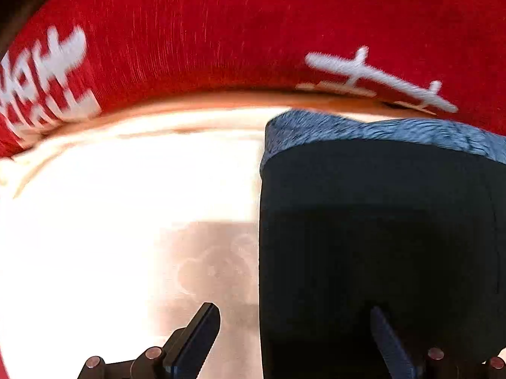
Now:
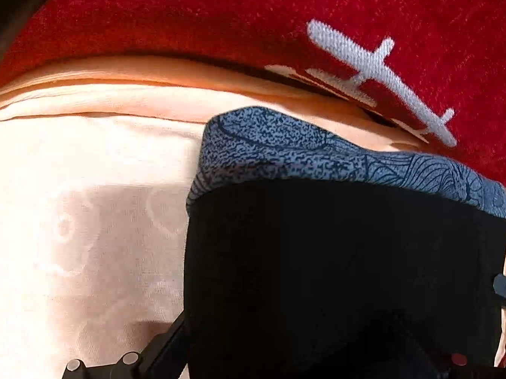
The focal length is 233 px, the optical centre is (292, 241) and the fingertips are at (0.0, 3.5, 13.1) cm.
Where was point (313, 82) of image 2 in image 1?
[329, 90]
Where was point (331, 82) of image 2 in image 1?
[339, 87]
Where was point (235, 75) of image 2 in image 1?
[282, 95]
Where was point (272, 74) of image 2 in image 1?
[303, 91]
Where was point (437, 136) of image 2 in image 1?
[436, 106]
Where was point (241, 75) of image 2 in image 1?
[287, 94]
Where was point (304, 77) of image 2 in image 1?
[321, 88]
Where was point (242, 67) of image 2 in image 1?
[284, 90]
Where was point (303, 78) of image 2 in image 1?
[321, 89]
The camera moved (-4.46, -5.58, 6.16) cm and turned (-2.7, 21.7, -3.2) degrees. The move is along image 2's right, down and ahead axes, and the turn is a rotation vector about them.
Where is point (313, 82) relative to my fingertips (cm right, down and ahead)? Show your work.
Same point in image 1: (329, 90)
Lens distortion: too large to triangulate
Depth ~ 13.5 cm
Right of the camera ~ 1.5 cm
Down from the camera ~ -11.1 cm
Offset = (right, down, depth) - fingertips = (1.5, -11.1, 13.5) - (0.0, 3.5, 13.1) = (1.5, -14.6, 0.4) cm
Is that point where the fingertips would close? no
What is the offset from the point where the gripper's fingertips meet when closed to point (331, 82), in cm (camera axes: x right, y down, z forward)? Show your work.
Same point in image 1: (339, 87)
Lens distortion: too large to triangulate
Depth ~ 12.7 cm
Right of the camera ~ 2.6 cm
Down from the camera ~ -10.6 cm
Offset = (right, down, depth) - fingertips = (2.6, -10.6, 12.7) - (0.0, 3.5, 13.1) = (2.6, -14.1, -0.4) cm
Is that point where the fingertips would close? no
